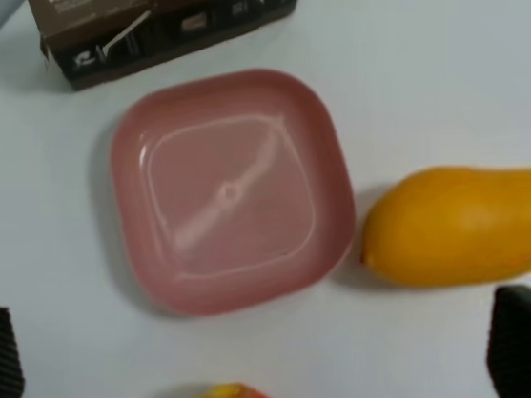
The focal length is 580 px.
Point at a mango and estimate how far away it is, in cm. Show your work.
Location: (451, 226)
Edge pixels: (446, 168), (446, 285)
Size in the image = 285 - 168 = 117 px
Real size ≈ 5.8 cm
Depth = focal length · real size / size in the image = 580 · 5.8 / 117 = 28.8 cm
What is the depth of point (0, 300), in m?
0.297
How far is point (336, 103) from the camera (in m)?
0.349
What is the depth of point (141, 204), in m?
0.326
